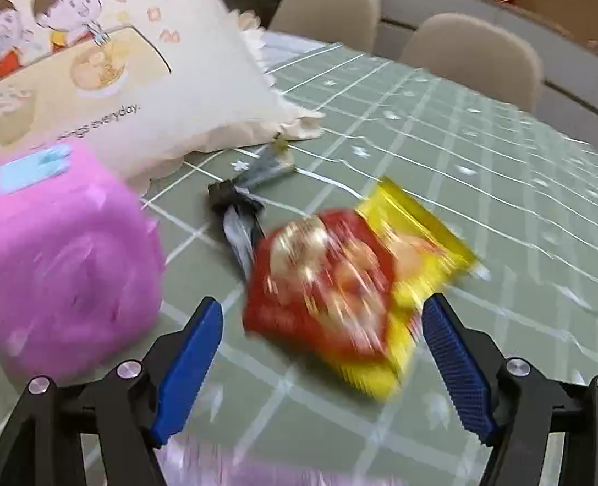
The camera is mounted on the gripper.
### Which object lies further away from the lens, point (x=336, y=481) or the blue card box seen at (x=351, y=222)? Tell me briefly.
I don't see a blue card box.

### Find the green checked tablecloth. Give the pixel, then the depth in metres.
(x=516, y=174), 0.301 m

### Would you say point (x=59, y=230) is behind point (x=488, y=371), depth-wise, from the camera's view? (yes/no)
yes

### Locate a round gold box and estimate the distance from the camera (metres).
There isn't a round gold box in this view.

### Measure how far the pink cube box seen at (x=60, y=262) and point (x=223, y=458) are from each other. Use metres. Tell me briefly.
Around 0.097 m.

